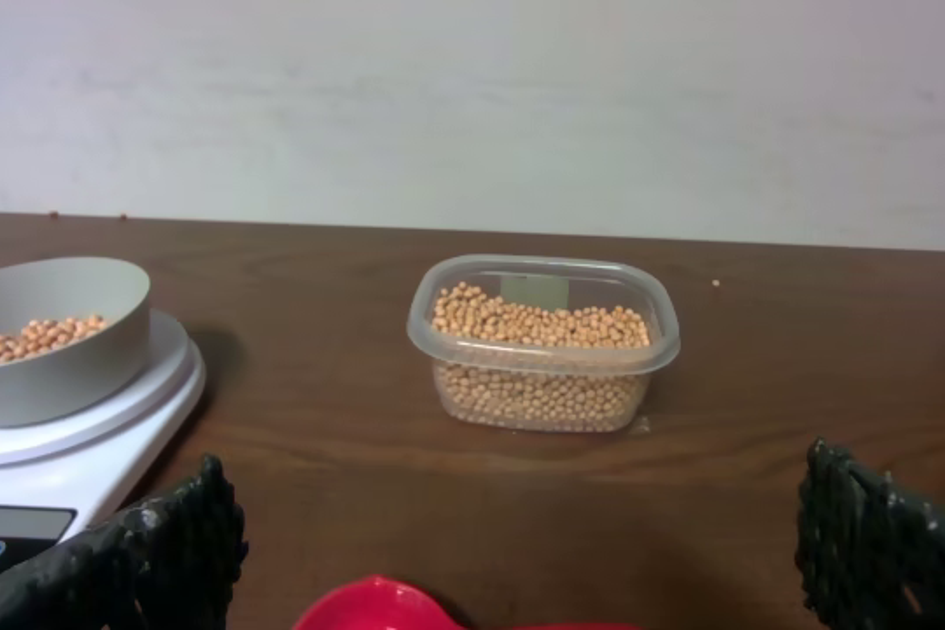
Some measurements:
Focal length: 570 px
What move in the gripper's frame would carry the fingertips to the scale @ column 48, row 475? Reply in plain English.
Go 23 cm left, 12 cm down and 15 cm forward.
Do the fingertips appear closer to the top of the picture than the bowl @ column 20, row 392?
No.
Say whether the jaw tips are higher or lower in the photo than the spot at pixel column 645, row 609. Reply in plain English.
The jaw tips are higher in the photo.
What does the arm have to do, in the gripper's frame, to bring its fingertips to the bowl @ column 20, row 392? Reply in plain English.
Using the gripper's own axes, the move from the fingertips to the bowl @ column 20, row 392 is 24 cm left, 8 cm down and 16 cm forward.
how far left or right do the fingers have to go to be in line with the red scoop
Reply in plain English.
Estimate: 5 cm left.
